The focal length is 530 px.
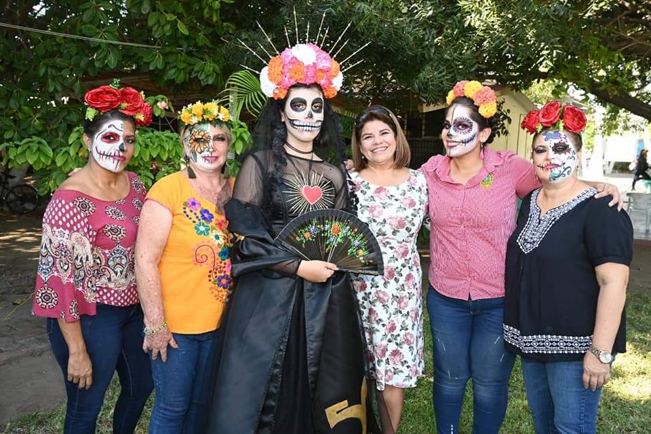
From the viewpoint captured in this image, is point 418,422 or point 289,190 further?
point 418,422

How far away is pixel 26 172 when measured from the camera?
45.1ft

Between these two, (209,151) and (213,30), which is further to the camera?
(213,30)

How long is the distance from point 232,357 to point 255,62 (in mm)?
3997

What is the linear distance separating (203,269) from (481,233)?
4.84ft

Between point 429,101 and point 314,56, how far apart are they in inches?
129

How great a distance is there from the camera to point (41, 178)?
4367 millimetres

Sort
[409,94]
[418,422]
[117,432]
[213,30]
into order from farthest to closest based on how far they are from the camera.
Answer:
[409,94] → [213,30] → [418,422] → [117,432]

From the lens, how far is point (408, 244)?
2.98 meters

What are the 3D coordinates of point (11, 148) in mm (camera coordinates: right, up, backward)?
(-2365, 515, -3998)

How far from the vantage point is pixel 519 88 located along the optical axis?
8203 millimetres

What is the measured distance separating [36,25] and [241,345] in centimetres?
521

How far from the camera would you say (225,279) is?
2.64 meters

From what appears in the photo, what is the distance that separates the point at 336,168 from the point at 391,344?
1037mm

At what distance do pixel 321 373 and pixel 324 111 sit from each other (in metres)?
1.35

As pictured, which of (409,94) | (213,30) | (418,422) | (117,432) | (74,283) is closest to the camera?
(74,283)

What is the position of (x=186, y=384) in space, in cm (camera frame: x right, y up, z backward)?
(-69, -83, -263)

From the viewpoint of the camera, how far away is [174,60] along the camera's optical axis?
5.07 metres

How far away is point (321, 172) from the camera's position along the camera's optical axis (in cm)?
273

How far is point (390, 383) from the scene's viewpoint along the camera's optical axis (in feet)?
9.88

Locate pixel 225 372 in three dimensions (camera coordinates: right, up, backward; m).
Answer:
(-0.47, -0.72, -2.47)

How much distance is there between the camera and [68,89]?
5023 mm

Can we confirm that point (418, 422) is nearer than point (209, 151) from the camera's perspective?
No
